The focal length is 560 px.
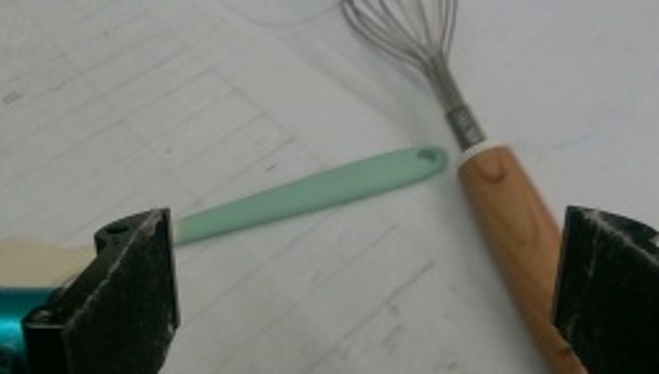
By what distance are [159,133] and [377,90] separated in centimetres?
9.7

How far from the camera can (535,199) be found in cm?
18.6

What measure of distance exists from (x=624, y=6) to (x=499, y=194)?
0.160m

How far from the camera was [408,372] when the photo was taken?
171 millimetres

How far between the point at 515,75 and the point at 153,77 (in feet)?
0.536

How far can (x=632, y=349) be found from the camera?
8.2 centimetres

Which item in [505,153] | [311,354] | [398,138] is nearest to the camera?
[311,354]

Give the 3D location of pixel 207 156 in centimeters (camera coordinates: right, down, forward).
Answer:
(-5.0, -1.2, 22.5)

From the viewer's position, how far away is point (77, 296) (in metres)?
0.069

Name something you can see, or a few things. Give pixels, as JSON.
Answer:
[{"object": "wire whisk", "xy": [479, 171]}]

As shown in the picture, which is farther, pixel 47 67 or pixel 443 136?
pixel 47 67

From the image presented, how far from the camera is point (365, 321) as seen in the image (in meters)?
0.181

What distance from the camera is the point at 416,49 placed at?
265 mm

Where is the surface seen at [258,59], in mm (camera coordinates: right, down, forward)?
(-33, -59, 260)

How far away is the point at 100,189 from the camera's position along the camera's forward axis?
0.704 ft

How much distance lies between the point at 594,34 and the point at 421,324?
17.5cm

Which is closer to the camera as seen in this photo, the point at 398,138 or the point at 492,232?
the point at 492,232

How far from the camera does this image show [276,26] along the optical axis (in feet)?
0.905
